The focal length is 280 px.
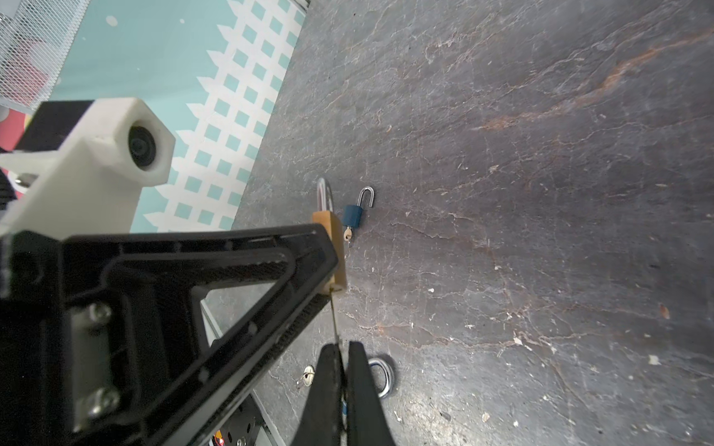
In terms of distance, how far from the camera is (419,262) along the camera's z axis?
0.271 m

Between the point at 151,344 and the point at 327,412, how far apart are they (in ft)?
0.188

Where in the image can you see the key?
[334, 315]

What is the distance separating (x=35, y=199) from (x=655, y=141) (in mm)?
312

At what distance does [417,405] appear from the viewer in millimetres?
242

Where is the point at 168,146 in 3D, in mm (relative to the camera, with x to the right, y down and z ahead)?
(-97, -37, 137)

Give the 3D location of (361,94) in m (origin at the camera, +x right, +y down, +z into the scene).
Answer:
(0.005, -0.178, 0.400)

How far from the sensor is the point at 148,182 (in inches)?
4.98

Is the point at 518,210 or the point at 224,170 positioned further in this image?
the point at 224,170

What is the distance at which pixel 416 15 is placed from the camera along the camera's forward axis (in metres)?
0.359

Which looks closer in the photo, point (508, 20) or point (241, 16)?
point (508, 20)

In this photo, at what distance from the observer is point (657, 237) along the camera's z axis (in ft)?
0.557

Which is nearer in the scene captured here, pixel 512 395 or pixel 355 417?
pixel 355 417

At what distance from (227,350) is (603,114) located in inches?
10.33

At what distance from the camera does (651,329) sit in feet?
0.540

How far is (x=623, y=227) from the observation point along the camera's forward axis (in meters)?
0.180

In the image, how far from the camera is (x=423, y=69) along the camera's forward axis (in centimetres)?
32.7

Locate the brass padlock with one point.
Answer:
[337,242]

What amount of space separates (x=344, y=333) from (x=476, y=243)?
0.547ft
